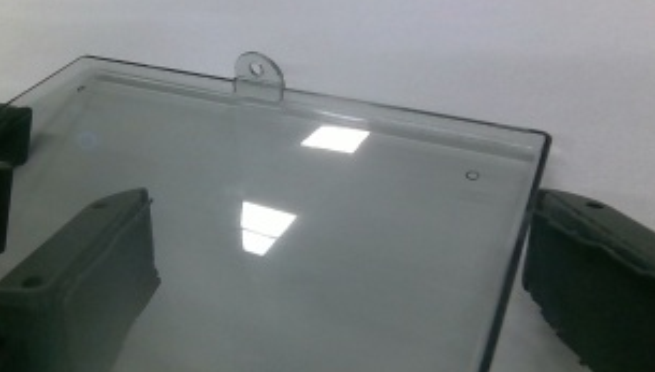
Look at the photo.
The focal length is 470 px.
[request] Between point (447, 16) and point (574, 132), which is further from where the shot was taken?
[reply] point (447, 16)
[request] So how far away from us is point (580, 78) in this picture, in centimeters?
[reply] 13.6 centimetres
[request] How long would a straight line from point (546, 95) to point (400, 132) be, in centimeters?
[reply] 4.2 centimetres
